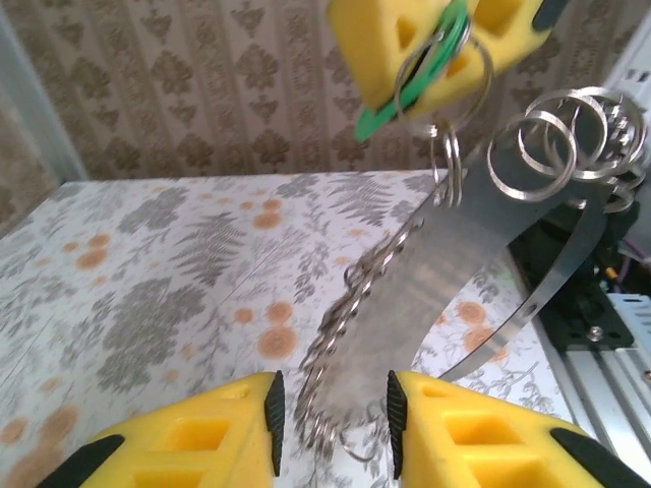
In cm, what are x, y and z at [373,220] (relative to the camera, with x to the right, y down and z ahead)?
(6.2, -3.4, 54.9)

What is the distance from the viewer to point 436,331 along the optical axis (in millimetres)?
394

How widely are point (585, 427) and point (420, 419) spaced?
1.074 feet

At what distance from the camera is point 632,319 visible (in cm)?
38.8

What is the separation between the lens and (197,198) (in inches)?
24.74

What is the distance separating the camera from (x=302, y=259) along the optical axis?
1.626ft

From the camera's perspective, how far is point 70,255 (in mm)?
537

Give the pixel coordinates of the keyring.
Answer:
(453, 181)

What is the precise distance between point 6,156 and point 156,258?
36.3cm

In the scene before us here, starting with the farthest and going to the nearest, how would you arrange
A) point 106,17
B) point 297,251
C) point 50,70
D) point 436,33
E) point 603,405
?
1. point 50,70
2. point 106,17
3. point 297,251
4. point 603,405
5. point 436,33

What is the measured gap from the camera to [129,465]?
0.191 feet

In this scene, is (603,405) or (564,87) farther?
(564,87)

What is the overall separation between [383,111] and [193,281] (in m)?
0.43

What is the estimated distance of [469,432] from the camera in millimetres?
73

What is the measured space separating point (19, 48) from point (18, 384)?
54.2 centimetres

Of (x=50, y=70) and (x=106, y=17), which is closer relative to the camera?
(x=106, y=17)

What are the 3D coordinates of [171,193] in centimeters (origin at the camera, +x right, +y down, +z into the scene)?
(-25.9, -8.4, 64.9)

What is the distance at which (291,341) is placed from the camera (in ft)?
1.31
